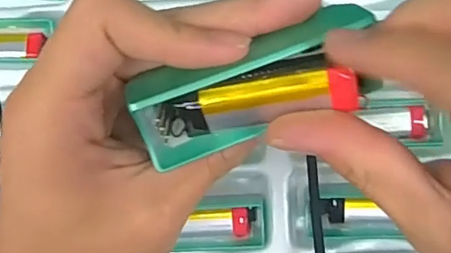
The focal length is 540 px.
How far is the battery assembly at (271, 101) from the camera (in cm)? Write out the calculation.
Endpoints: (157, 112), (361, 77)
Physical size ≈ 6.3 cm
Size in the image = sqrt((361 - 157)^2 + (112 - 77)^2) = 207 px
Distance = focal length * physical size / size in the image = 540 * 6.3 / 207 = 16.4 cm
